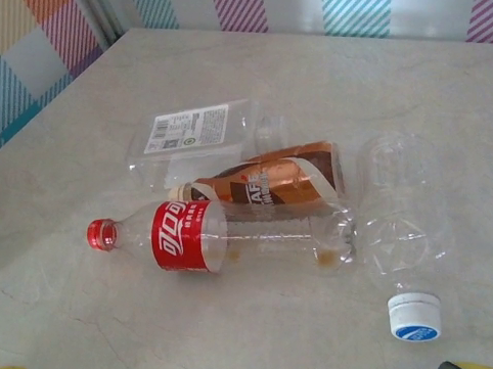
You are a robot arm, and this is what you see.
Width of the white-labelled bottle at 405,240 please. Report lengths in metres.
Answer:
Roughly 0.070 metres
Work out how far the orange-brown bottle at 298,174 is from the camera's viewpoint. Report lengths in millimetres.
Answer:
Roughly 328 millimetres
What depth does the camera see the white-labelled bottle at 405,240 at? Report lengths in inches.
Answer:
Roughly 10.6 inches
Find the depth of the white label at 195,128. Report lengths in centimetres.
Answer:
Roughly 41.5 centimetres
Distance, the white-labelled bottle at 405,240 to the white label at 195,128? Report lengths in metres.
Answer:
Roughly 0.240 metres
